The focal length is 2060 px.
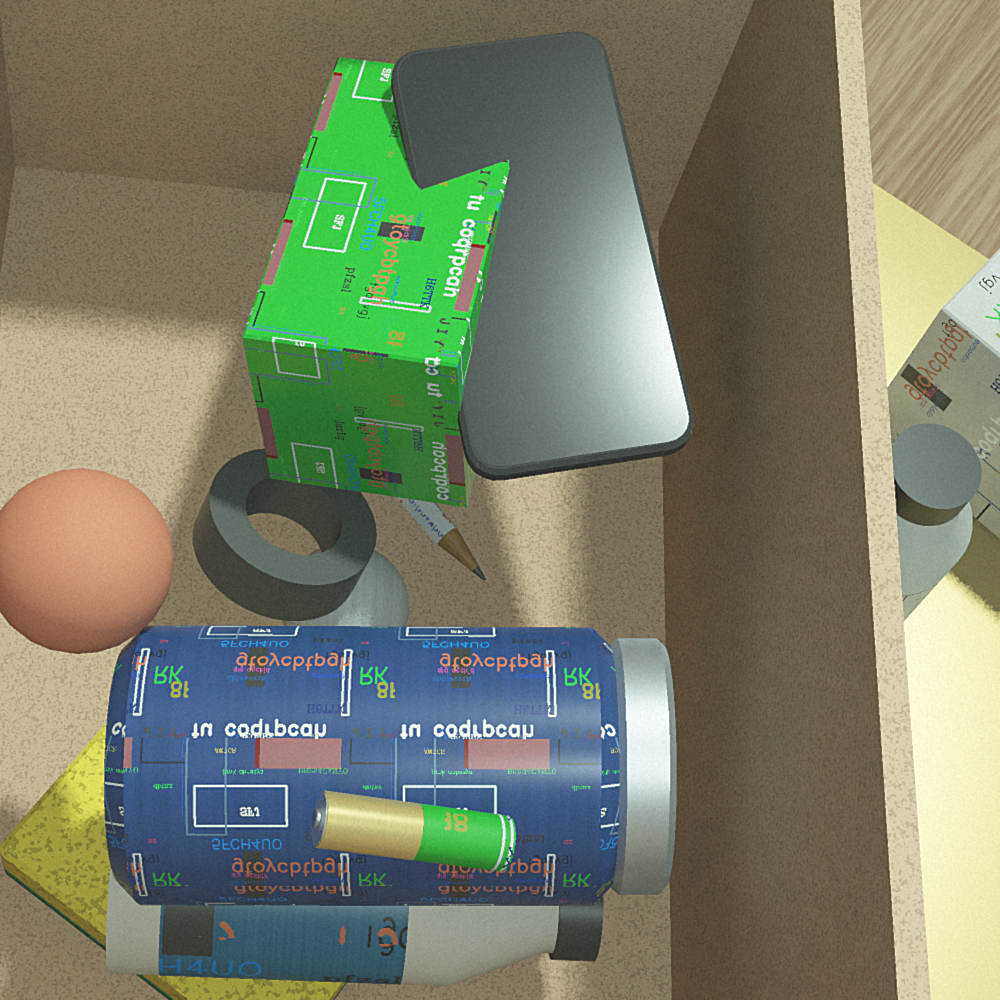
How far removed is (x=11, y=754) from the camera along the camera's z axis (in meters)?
0.672

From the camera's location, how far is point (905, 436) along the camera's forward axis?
0.650 metres

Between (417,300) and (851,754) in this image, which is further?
(417,300)

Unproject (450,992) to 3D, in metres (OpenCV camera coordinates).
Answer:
(-0.016, 0.158, 0.661)

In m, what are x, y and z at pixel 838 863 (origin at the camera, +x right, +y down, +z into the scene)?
(0.084, 0.090, 0.509)

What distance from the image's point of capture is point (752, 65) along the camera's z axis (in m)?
0.667

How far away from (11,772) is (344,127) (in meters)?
0.234

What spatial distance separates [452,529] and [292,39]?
176 mm

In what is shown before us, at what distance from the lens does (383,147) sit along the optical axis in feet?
2.097

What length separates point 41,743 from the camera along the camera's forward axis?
0.675 metres

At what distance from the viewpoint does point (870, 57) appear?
1803 millimetres

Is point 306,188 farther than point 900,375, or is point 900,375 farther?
point 900,375

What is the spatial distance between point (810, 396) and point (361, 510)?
0.165 metres

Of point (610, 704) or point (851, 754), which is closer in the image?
point (851, 754)

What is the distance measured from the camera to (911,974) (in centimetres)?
46.1

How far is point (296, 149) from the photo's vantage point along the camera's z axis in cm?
75.3

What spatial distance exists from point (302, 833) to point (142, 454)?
0.230 m
